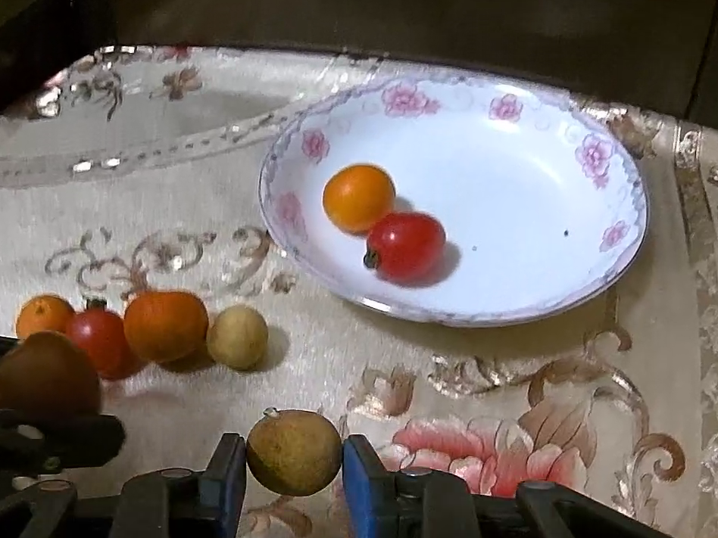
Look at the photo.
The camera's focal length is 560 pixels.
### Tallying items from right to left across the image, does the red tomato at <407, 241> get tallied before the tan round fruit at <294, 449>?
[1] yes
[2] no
1

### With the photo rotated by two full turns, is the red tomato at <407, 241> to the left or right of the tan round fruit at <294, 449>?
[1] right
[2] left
1

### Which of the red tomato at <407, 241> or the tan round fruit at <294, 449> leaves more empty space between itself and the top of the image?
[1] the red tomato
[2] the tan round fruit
2

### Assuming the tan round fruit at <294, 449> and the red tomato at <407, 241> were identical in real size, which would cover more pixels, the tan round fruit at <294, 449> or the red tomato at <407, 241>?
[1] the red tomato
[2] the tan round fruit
2

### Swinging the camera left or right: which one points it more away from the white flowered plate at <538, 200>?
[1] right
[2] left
2

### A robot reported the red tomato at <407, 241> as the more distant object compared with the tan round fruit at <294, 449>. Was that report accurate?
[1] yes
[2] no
1

